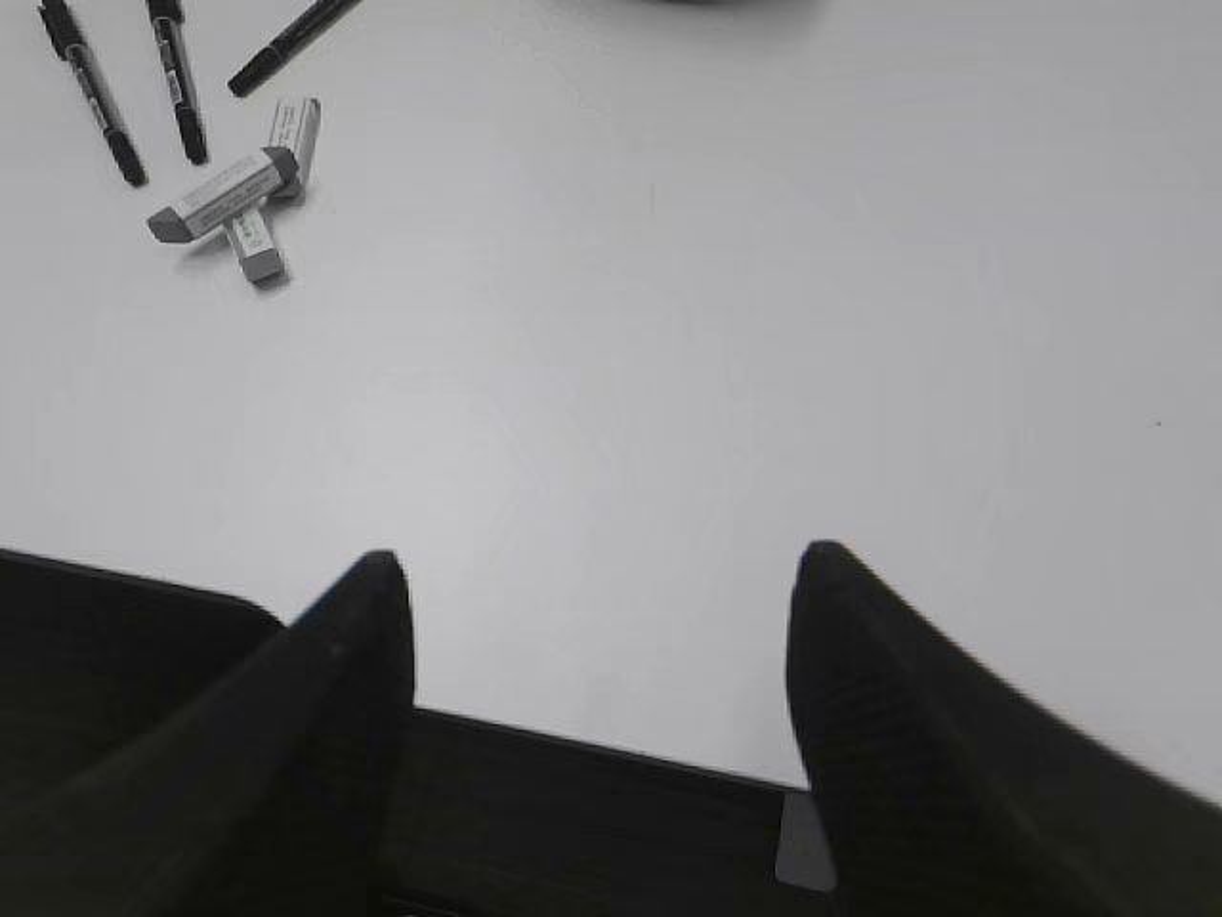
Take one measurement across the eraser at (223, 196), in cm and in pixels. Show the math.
Physical size: about 6.5 cm
Endpoints: (159, 238), (292, 152)
Size in pixels = sqrt((292 - 159)^2 + (238 - 152)^2) = 158 px
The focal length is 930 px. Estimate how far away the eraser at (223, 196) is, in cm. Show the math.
Depth = focal length * physical size / size in pixels = 930 * 6.5 / 158 = 38.3 cm
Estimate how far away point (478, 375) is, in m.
0.378
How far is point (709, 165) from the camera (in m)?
0.427
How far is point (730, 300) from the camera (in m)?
0.393
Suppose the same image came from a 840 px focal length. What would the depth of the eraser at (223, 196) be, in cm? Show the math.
Depth = focal length * physical size / size in pixels = 840 * 6.5 / 158 = 34.6 cm
